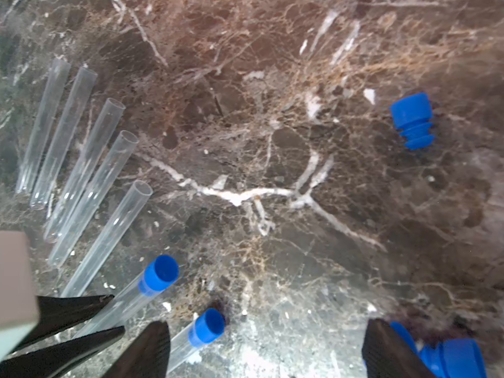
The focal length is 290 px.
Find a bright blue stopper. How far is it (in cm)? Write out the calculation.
Position in the image: (410, 110)
Endpoints: (408, 97), (420, 147)
Span in pixels = √((420 − 408)² + (147 − 97)²) = 51 px
Physical span ≈ 2.1 cm
Depth = focal length × physical span / span in pixels = 290 × 2.1 / 51 = 11.9 cm
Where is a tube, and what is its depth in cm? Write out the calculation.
Position in the image: (86, 78)
Endpoints: (35, 207), (89, 70)
Span in pixels = √((89 − 35)² + (207 − 70)²) = 147 px
Physical span ≈ 15.7 cm
Depth = focal length × physical span / span in pixels = 290 × 15.7 / 147 = 31.0 cm
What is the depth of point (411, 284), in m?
0.129
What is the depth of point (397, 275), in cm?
13.2
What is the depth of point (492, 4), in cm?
12.5
